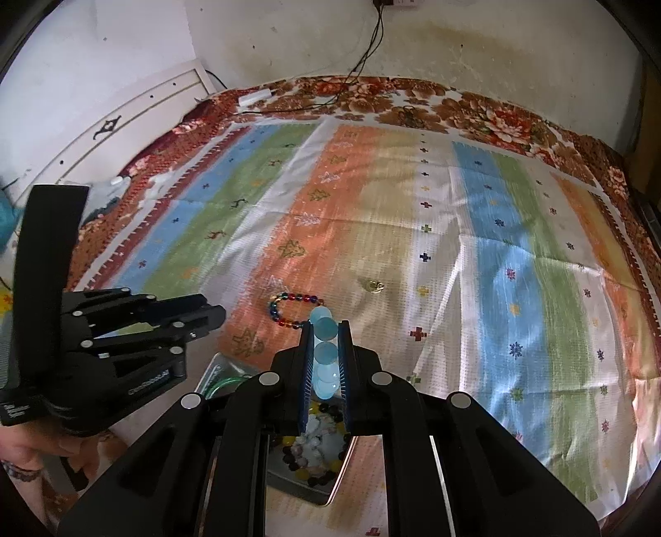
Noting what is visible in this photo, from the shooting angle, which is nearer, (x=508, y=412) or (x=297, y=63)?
(x=508, y=412)

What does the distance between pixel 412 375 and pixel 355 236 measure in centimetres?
21.2

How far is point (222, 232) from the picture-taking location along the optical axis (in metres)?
0.392

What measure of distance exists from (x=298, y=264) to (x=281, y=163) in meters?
0.295

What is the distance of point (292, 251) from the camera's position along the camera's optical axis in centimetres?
36.0

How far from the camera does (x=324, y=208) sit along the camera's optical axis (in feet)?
1.361

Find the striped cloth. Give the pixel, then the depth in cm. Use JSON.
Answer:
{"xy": [495, 247], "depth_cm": 32.9}

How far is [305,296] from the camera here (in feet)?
1.007

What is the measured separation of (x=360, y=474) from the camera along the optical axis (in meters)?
0.176

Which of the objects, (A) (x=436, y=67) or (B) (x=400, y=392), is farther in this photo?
(A) (x=436, y=67)

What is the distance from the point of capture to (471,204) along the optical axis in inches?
15.64

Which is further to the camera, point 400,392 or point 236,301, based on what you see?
point 236,301

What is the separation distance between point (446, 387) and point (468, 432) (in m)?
0.211

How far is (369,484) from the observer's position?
168 mm

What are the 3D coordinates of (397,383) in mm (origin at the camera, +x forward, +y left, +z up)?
(73, -21, -36)

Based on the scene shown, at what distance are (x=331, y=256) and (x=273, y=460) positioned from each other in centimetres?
26.3

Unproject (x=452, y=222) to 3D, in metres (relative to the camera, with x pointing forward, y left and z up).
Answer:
(0.370, -0.197, 0.077)

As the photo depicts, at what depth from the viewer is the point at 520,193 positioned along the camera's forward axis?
0.424m

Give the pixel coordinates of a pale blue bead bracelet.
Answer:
[324,360]
